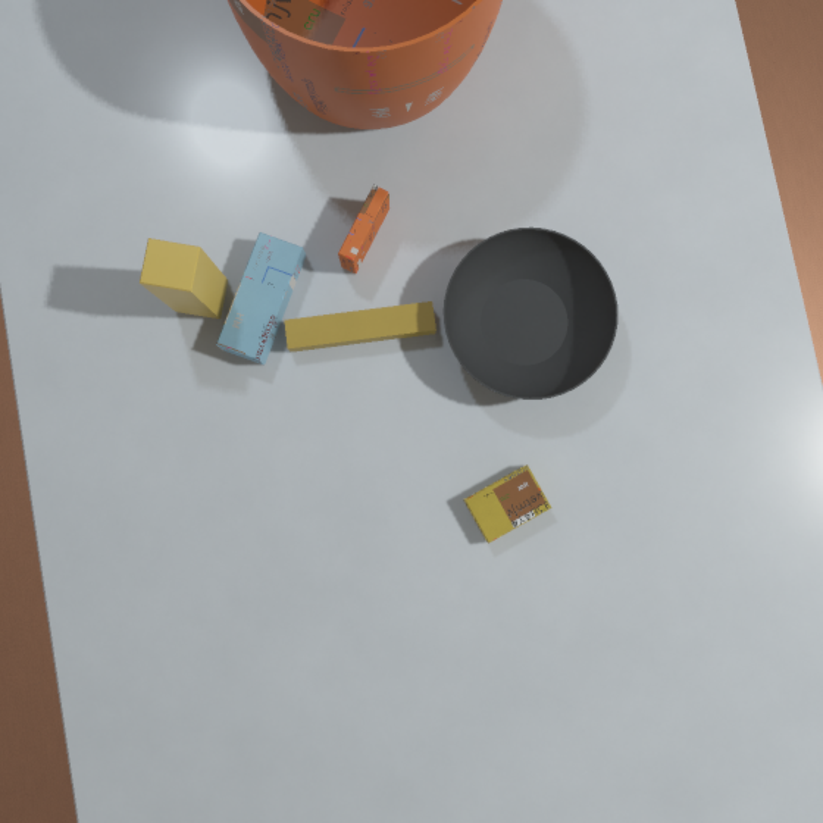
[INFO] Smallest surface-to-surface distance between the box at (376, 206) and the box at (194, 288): 3 inches
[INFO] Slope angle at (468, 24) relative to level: 90 degrees
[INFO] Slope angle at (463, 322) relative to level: 40 degrees
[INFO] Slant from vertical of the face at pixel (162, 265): 90 degrees
